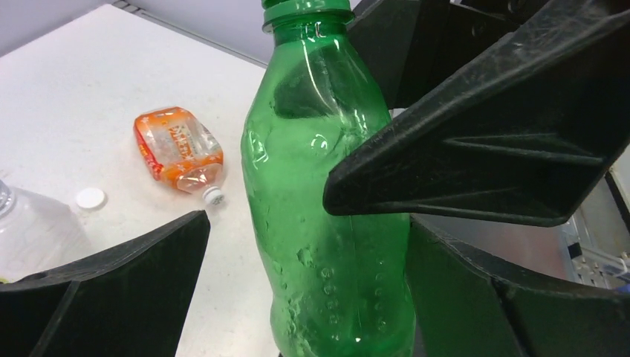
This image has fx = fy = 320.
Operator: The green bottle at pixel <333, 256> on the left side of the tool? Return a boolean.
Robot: false
